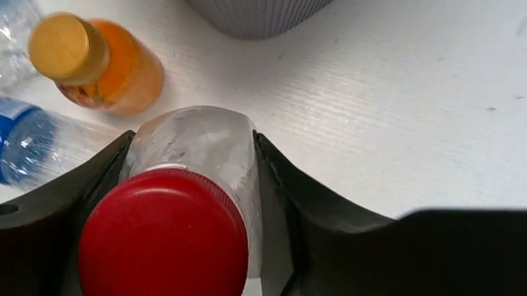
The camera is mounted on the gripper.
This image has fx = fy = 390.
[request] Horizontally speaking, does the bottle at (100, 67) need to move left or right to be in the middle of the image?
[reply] right
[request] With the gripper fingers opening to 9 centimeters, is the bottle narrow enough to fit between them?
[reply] yes
